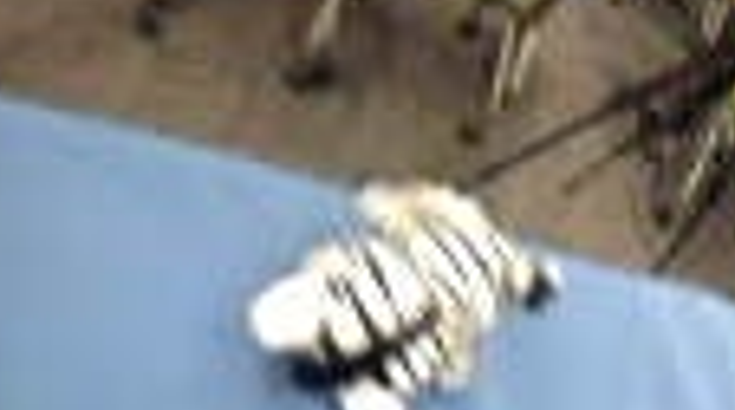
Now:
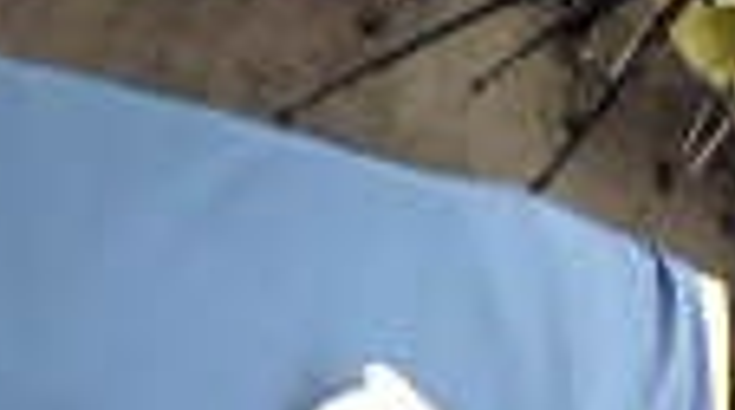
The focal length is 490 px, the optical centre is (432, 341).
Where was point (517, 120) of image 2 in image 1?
[613, 221]
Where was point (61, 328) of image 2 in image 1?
[305, 408]
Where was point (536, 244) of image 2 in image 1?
[702, 329]
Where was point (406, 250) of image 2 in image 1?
[603, 338]
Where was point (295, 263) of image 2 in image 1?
[516, 351]
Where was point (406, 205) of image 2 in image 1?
[598, 297]
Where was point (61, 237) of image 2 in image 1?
hidden
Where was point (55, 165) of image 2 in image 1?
[289, 252]
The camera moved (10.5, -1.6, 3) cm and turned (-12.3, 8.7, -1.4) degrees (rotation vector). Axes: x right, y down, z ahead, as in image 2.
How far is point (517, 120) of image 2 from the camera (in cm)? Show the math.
In image 1: (613, 221)
Lens distortion: too large to triangulate
Estimated depth ~ 145.0 cm
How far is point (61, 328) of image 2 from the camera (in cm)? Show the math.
In image 1: (305, 408)
Lens distortion: too large to triangulate
Estimated depth ~ 26.0 cm
